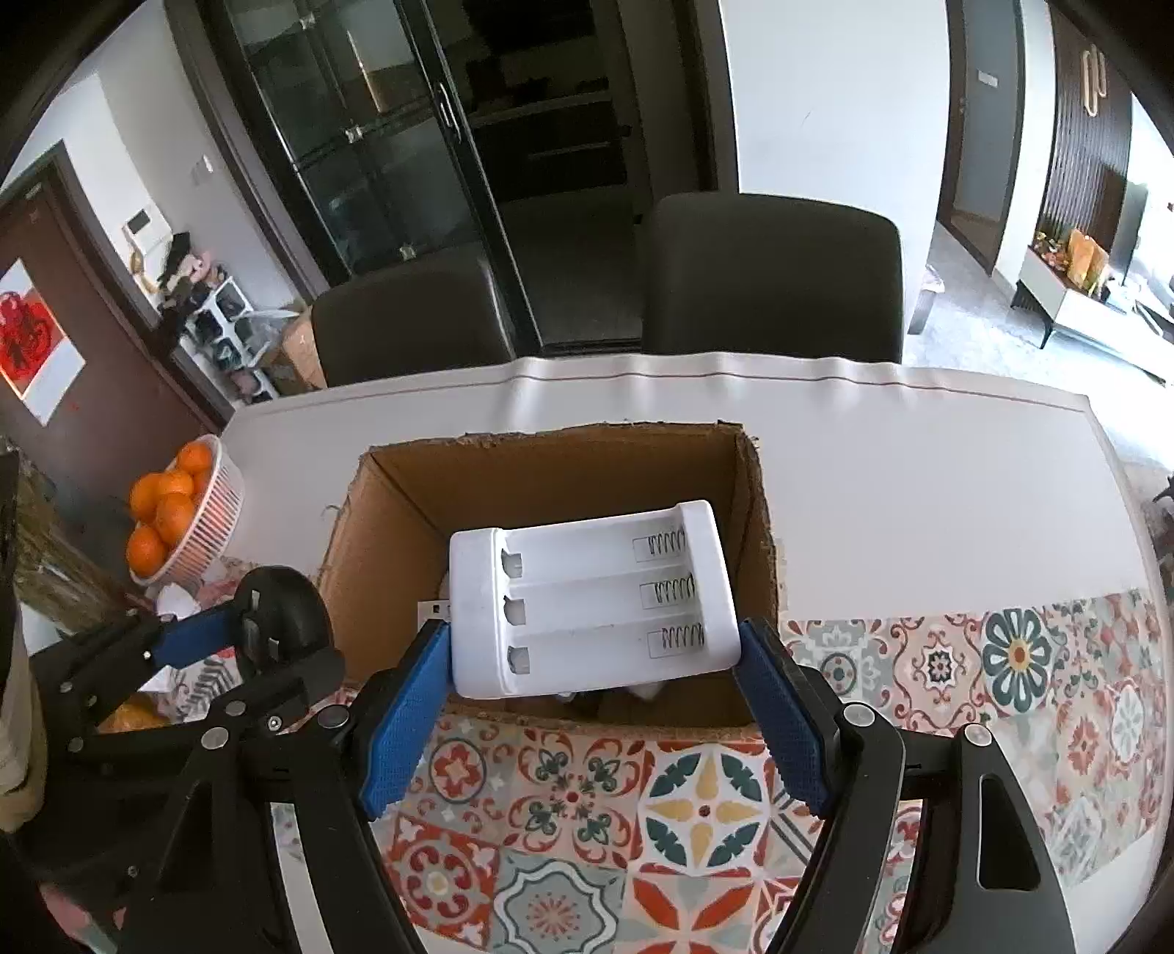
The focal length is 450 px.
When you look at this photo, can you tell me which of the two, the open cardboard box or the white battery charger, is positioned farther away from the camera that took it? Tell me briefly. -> Probably the open cardboard box.
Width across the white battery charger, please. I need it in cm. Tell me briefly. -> Just about 4.6 cm.
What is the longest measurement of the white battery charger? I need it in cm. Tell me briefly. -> Roughly 7.2 cm.
